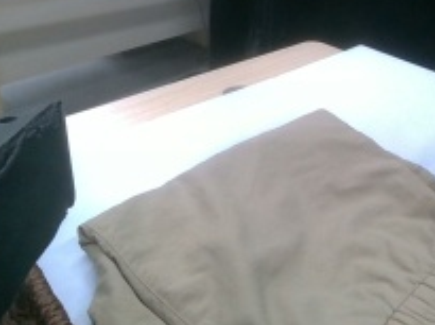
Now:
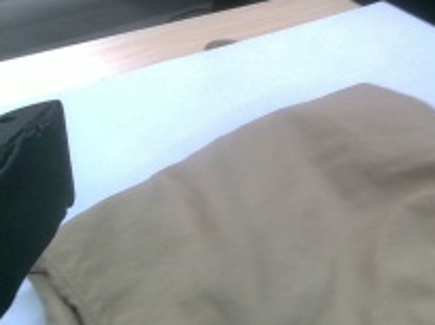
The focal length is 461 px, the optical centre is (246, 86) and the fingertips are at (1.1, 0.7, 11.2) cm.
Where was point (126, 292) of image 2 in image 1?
[149, 251]
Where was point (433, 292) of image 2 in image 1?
[373, 253]
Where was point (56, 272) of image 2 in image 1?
[100, 237]
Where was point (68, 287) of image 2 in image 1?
[109, 246]
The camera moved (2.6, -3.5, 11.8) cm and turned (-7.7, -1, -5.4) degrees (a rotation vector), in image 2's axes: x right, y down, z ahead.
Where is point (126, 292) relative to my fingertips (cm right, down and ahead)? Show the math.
Match in image 1: (149, 251)
Lens distortion: small
Corrected for the turn = (149, 251) rotated by (7.7, 1, 5.4) degrees = (149, 175)
Disparity in y = 175 - 292 = -117 px
Pixels from centre = 175 - 86 = 89 px
Depth = (focal length * move down - pixels from centre * move ahead) / disparity = (461 * (-3.5) - 89 * 11.8) / (-117) = (-1613.5 - 1050.2) / (-117) = -2663.7 / (-117) = 22.8 cm
Right of the camera = (x - centre x) * depth / focal length = (126 - 246) * 22.8 / 461 = -5.9 cm
Down from the camera = (y - centre y) * depth / focal length = (292 - 86) * 22.8 / 461 = 10.2 cm
From the fingertips = (right, down, depth) - fingertips = (-5.9, 10.2, 22.8) - (1.1, 0.7, 11.2) = (-7.0, 9.5, 11.6) cm
Between the fingers? no
